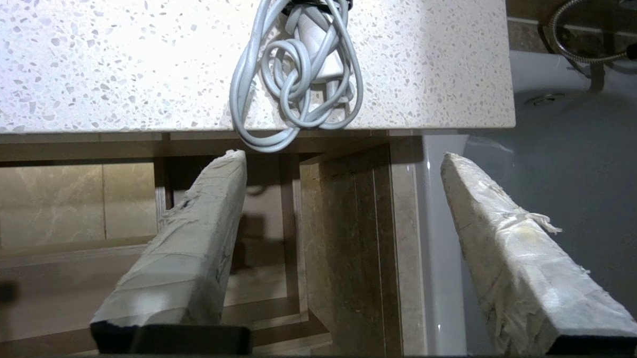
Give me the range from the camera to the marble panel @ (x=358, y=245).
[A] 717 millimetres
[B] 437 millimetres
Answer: [A] 717 millimetres
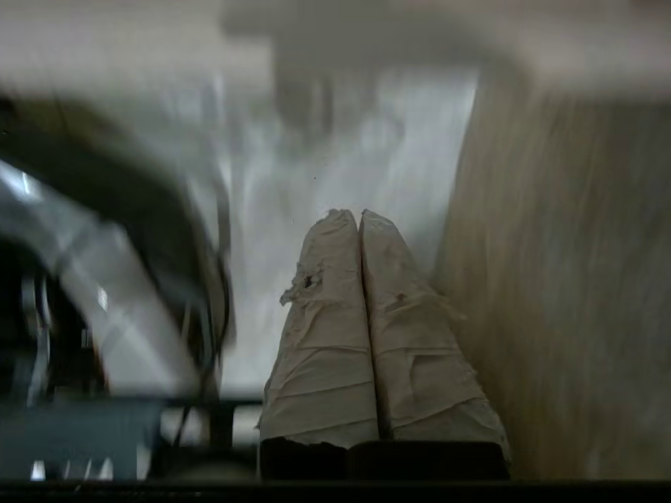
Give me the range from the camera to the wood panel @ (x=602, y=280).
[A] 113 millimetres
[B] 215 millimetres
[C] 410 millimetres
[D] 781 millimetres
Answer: [C] 410 millimetres
